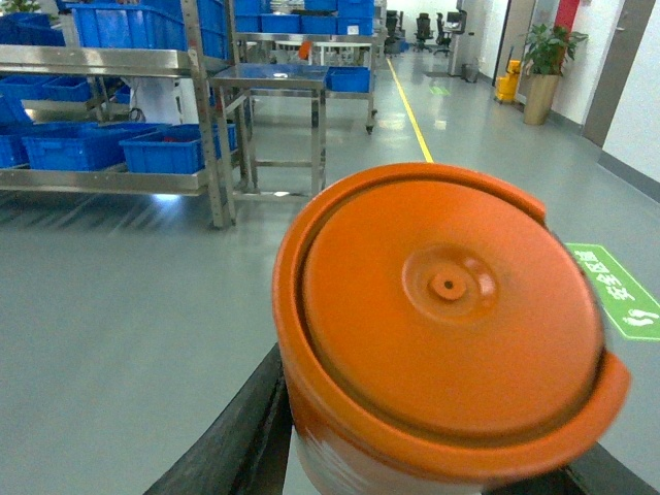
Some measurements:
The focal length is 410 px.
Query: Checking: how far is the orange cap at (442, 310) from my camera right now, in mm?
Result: ~63 mm
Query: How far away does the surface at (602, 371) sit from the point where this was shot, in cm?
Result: ~6.4 cm
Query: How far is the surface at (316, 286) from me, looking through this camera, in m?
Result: ~0.064 m
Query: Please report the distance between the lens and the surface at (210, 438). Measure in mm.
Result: ~67 mm
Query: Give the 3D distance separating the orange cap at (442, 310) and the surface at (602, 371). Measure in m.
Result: ~0.027 m
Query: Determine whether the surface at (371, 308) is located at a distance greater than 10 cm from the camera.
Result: no
